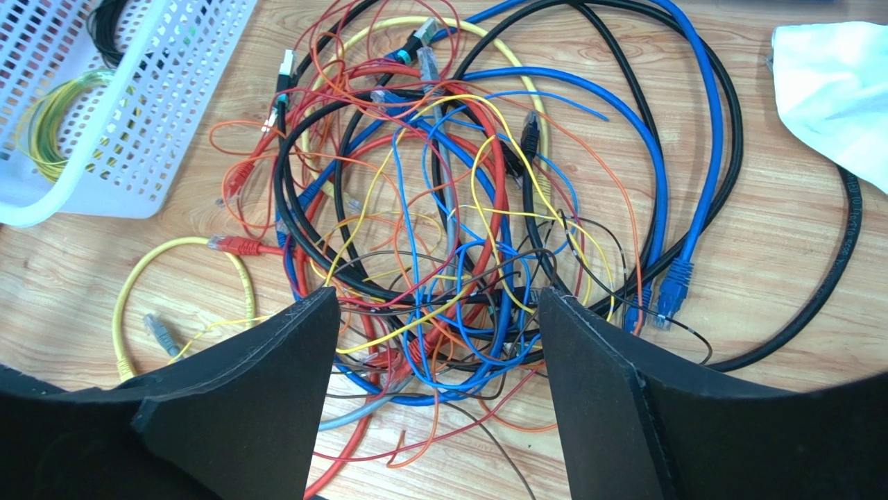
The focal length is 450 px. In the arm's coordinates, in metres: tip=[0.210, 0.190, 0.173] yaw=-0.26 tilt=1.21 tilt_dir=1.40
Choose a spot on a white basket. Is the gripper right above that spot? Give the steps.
White basket: at (130, 122)
Going straight down, the gripper lands at: (492, 344)
Error right in the image ≈ -0.254 m
Error up in the image ≈ 0.161 m
Image right, in the arm's axes = (cos(yaw), sin(yaw)) = (cos(-0.26), sin(-0.26)) = (0.966, -0.257)
Image up, in the arm's axes = (-sin(yaw), cos(yaw)) = (0.257, 0.966)
Move = error right · image right + error up · image up = -0.254 · (0.966, -0.257) + 0.161 · (0.257, 0.966) = (-0.204, 0.221) m
New position = tip + move = (0.210, 0.190) + (-0.204, 0.221) = (0.006, 0.411) m
Length of the move = √((-0.204)² + 0.221²) = 0.301 m
Lined up (within 0.02 m)? 0.301 ≥ 0.02, so no
